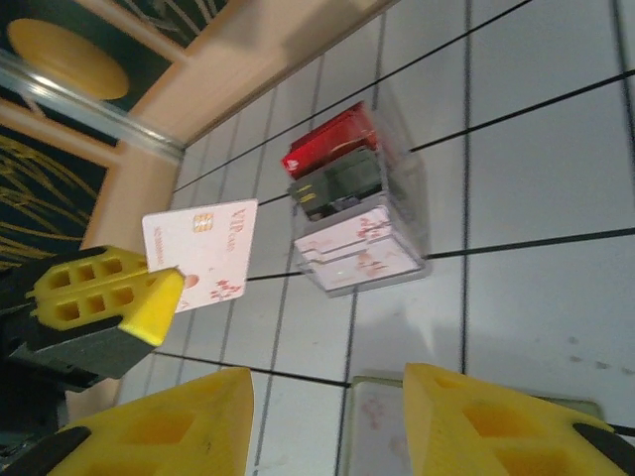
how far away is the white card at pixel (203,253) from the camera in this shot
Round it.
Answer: 0.20 meters
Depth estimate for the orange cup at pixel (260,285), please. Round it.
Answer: No orange cup visible
